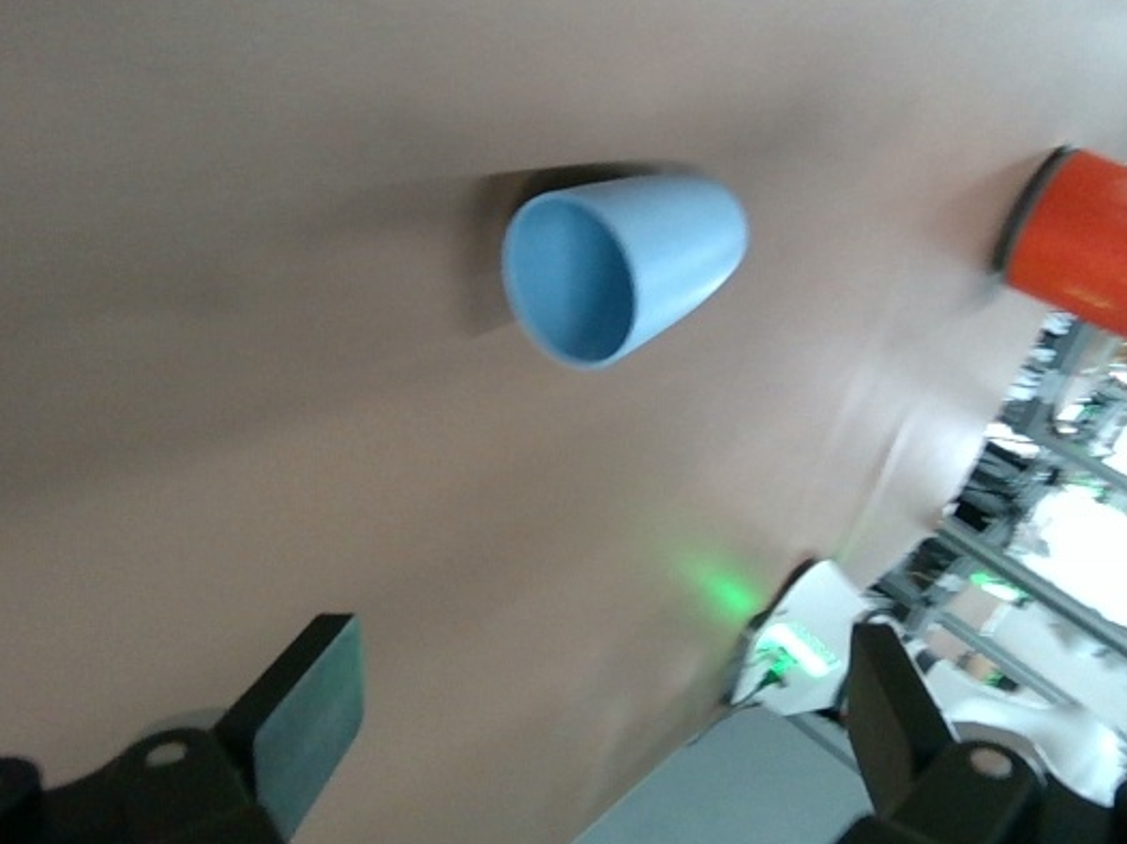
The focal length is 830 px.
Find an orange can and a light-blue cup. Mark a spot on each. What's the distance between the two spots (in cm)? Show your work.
Orange can: pixel (1115, 247), depth ≈ 88.2 cm
Light-blue cup: pixel (605, 270), depth ≈ 39.6 cm
Offset across the image ≈ 51.9 cm
Depth offset = 88.2 - 39.6 = 48.6 cm
Straight-line distance = sqrt(offset across the image^2 + depth offset^2) = sqrt(51.9^2 + 48.6^2) = 71.1 cm
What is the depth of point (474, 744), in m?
0.587
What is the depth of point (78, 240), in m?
0.243
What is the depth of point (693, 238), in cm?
37.4
